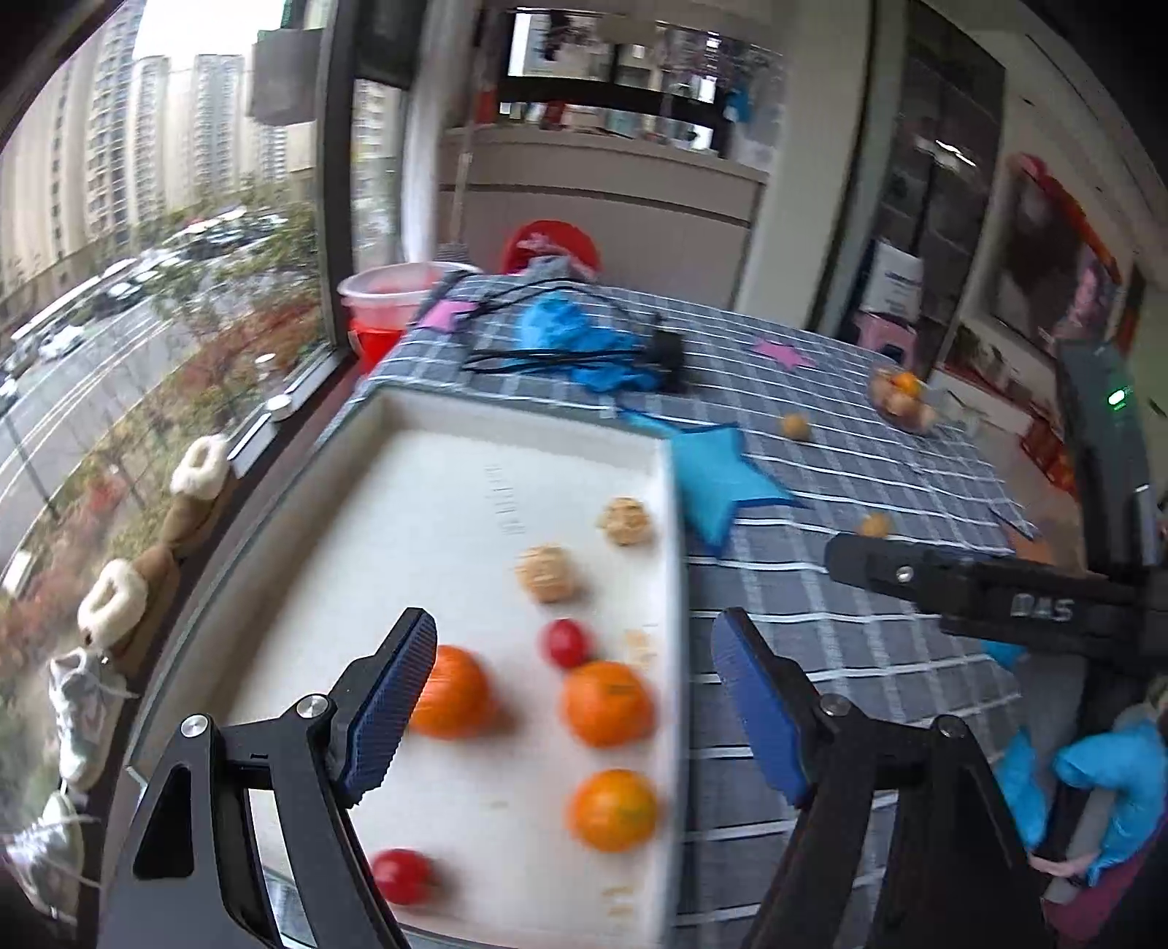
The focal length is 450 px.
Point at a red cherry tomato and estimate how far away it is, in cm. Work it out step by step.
Position in the image: (566, 640)
Edges: (544, 654), (587, 633)
Apparent size = sqrt((587 - 544)^2 + (654 - 633)^2) = 48 px
True size ≈ 2.1 cm
Depth = focal length * true size / apparent size = 450 * 2.1 / 48 = 19.7 cm
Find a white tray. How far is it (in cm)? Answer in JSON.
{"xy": [420, 505], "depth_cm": 25.7}
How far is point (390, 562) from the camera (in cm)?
22.3
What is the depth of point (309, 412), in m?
0.992
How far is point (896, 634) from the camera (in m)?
0.224
